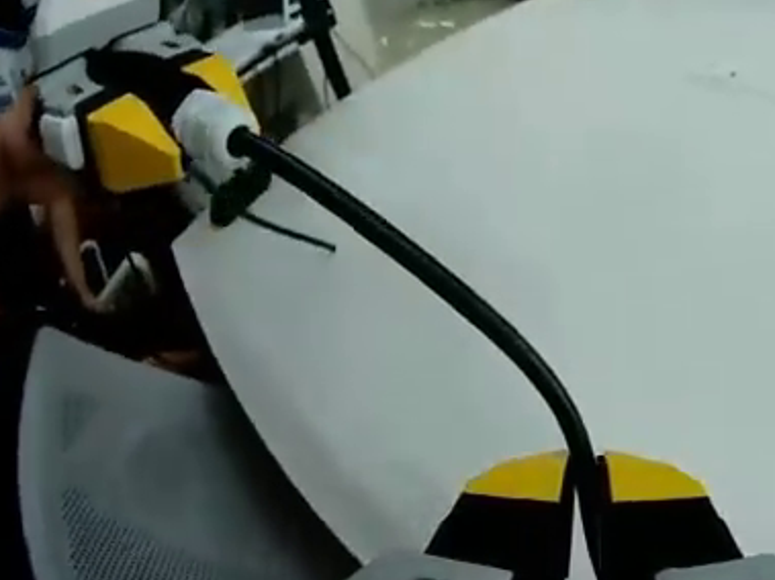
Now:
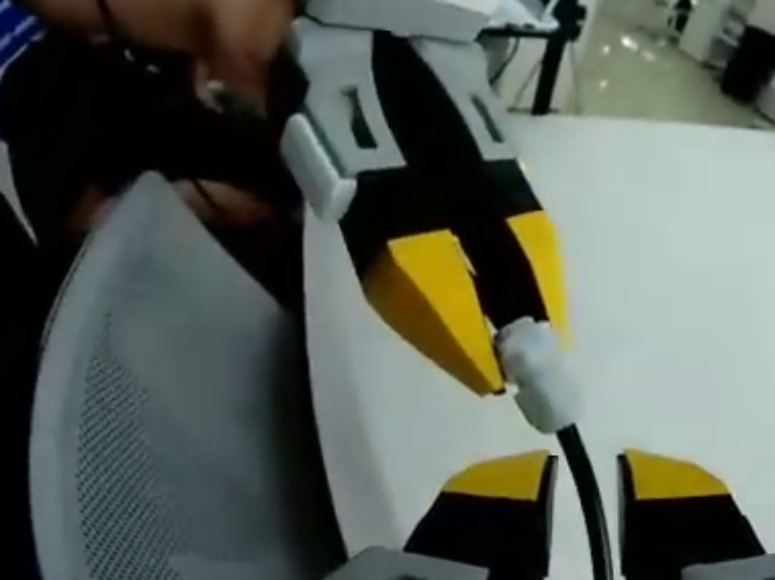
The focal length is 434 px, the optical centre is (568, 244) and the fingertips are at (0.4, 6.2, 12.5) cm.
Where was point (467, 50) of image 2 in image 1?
[154, 27]
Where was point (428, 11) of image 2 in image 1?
[108, 17]
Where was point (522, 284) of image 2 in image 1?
[186, 85]
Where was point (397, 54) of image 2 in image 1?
[104, 56]
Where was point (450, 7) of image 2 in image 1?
[122, 5]
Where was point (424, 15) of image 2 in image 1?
[107, 22]
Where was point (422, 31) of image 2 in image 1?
[113, 34]
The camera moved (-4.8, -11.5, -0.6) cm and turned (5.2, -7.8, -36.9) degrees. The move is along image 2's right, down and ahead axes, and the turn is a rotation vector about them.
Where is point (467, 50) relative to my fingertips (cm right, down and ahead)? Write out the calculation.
Match in image 1: (154, 27)
Lens distortion: too large to triangulate
Estimated depth ≈ 16.5 cm
Right of the camera ≈ -4.2 cm
Down from the camera ≈ -8.1 cm
Offset = (right, down, depth) - fingertips = (-4.2, -8.1, 16.5) - (0.4, 6.2, 12.5) = (-4.6, -14.3, 4.0) cm
If I closed now, would that point be between the fingertips? no
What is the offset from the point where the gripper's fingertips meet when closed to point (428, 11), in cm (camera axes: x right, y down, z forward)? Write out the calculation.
Match in image 1: (108, 17)
Lens distortion: too large to triangulate
Estimated depth ≈ 13.8 cm
Right of the camera ≈ -5.2 cm
Down from the camera ≈ -8.7 cm
Offset = (right, down, depth) - fingertips = (-5.2, -8.7, 13.8) - (0.4, 6.2, 12.5) = (-5.6, -14.9, 1.3) cm
If I closed now, would that point be between the fingertips? no
